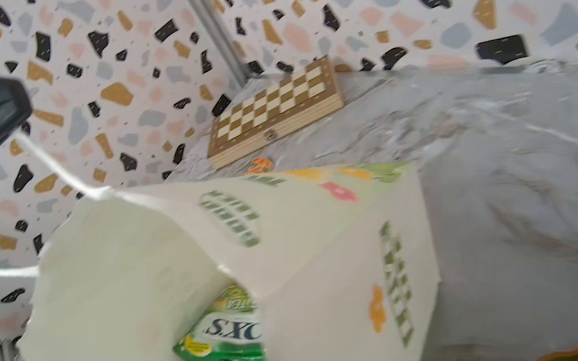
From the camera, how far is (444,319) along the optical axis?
13.16 inches

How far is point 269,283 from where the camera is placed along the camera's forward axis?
0.135 metres

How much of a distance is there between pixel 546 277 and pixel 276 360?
28.4 centimetres

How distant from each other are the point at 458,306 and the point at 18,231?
0.718 metres

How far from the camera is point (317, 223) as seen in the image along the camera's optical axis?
18.3cm

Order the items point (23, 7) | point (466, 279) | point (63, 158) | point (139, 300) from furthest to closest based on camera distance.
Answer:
point (63, 158)
point (23, 7)
point (466, 279)
point (139, 300)

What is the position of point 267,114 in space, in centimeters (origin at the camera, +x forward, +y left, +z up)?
(65.6, 4.3, 10.2)

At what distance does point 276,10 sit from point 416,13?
259 mm

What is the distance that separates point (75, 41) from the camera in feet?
2.191

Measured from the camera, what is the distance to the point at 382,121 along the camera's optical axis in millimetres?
547

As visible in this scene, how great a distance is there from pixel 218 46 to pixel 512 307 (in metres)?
0.733

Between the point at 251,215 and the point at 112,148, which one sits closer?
the point at 251,215

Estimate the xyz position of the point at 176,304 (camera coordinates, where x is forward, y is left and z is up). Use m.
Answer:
(0.327, 0.105, -0.107)

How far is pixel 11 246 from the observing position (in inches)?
24.90

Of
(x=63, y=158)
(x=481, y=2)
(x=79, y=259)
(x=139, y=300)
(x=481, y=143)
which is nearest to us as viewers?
(x=79, y=259)

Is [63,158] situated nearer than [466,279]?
No

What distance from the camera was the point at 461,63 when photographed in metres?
0.570

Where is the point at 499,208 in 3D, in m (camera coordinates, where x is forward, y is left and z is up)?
(0.384, -0.193, -0.028)

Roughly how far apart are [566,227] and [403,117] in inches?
9.15

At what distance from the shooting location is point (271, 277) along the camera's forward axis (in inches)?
5.44

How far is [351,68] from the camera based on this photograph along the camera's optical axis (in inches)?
27.62

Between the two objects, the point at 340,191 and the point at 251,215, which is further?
the point at 340,191
